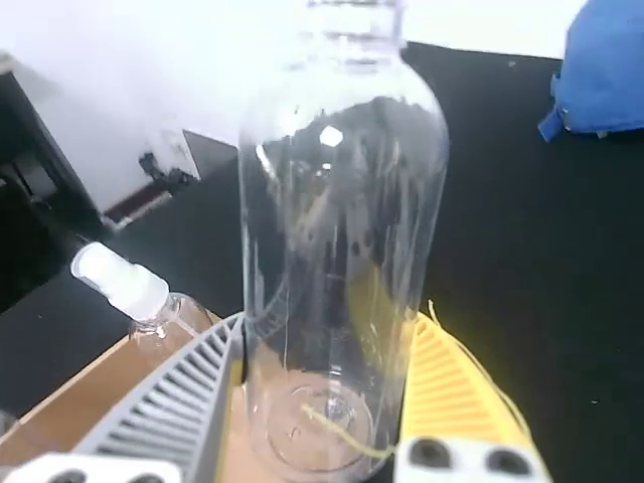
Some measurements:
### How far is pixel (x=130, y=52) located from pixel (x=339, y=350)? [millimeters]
1623mm

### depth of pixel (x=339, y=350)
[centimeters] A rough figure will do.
11cm

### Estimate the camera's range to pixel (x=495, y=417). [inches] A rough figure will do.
3in

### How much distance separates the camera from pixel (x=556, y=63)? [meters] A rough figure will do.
0.60m

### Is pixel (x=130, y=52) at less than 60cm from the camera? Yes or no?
no

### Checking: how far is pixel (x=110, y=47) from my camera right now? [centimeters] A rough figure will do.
156cm

